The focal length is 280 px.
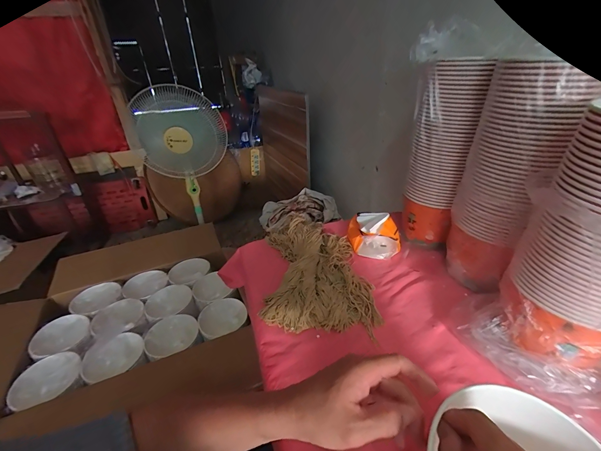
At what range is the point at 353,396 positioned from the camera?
0.265 meters

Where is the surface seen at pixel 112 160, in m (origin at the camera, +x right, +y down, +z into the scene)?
(-1.452, -0.502, 2.127)

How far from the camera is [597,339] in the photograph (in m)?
0.362

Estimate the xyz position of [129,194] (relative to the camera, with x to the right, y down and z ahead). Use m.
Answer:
(-1.347, -0.244, 2.168)

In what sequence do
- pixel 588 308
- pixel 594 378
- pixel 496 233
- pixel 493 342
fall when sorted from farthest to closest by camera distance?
pixel 496 233
pixel 493 342
pixel 594 378
pixel 588 308

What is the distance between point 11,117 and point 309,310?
1.993 meters

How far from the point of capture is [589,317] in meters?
0.341

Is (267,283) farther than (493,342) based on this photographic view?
Yes

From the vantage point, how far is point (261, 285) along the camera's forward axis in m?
0.819

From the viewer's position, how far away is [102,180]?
2.127 m

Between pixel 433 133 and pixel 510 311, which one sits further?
pixel 433 133

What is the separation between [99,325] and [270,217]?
79.7 cm

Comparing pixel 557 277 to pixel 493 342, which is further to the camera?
pixel 493 342

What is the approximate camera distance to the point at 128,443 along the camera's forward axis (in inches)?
12.32

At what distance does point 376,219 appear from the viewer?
2.364 feet

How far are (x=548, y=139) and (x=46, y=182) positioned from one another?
7.968 feet

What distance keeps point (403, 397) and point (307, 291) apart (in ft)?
0.943

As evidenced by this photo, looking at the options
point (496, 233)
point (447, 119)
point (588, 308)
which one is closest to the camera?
point (588, 308)

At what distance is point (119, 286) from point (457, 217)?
1185mm

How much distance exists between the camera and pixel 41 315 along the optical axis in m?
0.996

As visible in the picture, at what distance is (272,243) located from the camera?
0.766 meters

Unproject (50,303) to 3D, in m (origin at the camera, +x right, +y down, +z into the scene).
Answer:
(-0.945, 0.295, 1.041)

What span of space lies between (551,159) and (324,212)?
0.908m
